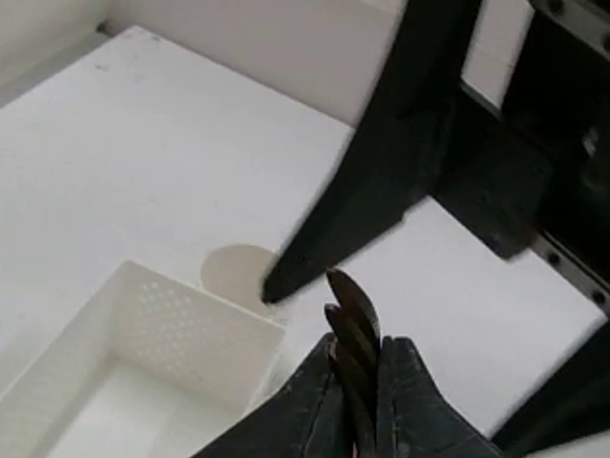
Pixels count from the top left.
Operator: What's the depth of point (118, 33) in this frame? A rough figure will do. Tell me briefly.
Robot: Point (118, 33) sits about 0.94 m away.
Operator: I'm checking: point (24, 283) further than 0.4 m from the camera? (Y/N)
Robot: Y
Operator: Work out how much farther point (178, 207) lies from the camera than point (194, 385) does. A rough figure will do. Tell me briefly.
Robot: 0.15 m.
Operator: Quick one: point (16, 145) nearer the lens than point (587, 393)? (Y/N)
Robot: N
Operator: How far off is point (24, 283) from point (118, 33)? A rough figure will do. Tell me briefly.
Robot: The distance is about 0.44 m.
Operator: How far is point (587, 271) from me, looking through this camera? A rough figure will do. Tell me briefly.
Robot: Point (587, 271) sits about 0.24 m away.
